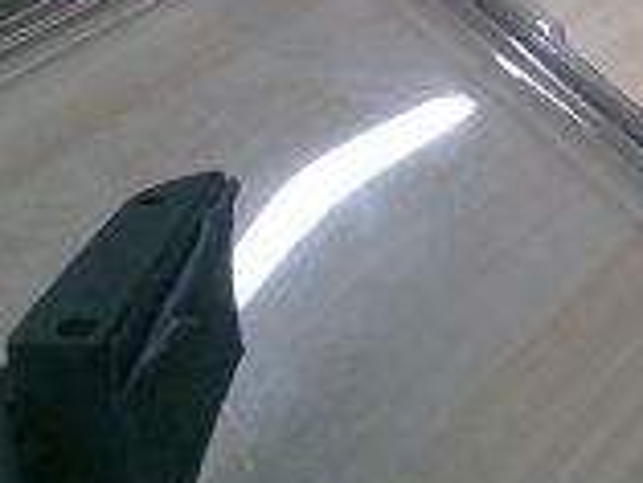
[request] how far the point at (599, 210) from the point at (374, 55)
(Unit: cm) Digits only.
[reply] 5.6
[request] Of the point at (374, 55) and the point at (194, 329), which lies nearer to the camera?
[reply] point at (194, 329)
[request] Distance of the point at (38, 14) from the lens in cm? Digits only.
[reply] 17.9
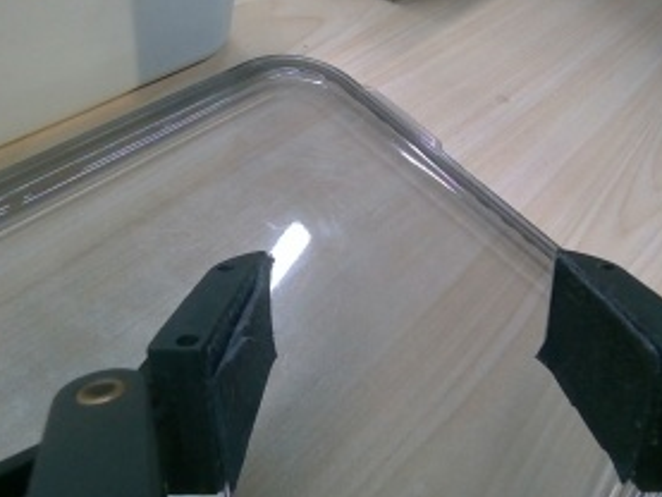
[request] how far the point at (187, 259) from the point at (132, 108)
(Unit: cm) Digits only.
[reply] 6.7
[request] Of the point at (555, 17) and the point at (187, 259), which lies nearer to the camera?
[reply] point at (187, 259)
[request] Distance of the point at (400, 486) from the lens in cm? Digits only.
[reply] 13.7
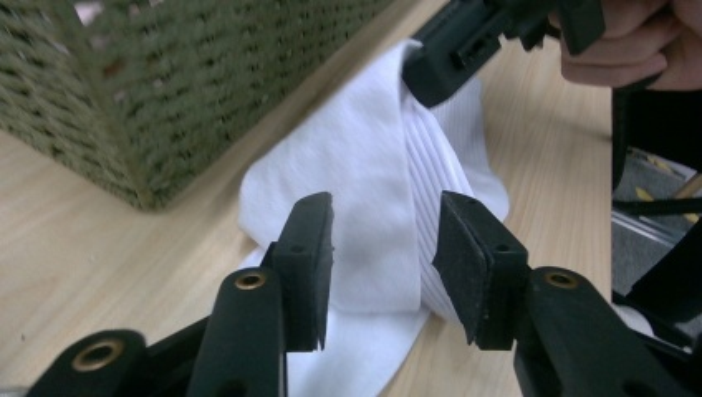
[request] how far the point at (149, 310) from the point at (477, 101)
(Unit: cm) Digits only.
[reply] 25.2
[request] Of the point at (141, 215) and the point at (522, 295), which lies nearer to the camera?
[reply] point at (522, 295)
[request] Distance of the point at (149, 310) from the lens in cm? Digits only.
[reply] 14.9
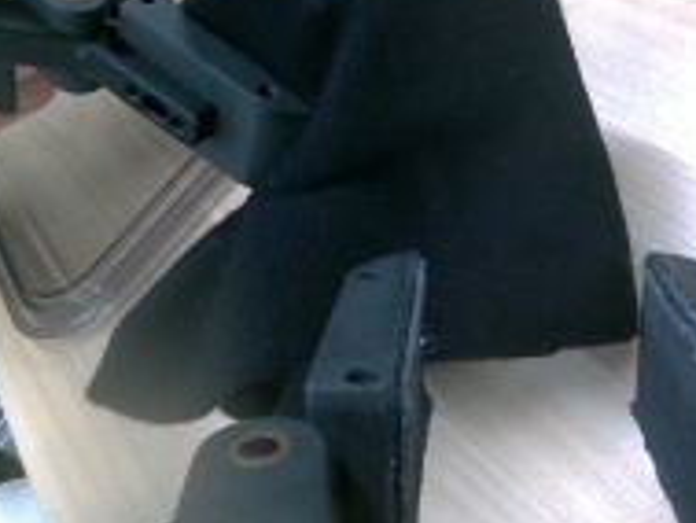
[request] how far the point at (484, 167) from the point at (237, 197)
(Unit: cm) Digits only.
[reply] 10.6
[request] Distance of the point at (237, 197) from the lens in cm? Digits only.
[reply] 22.6
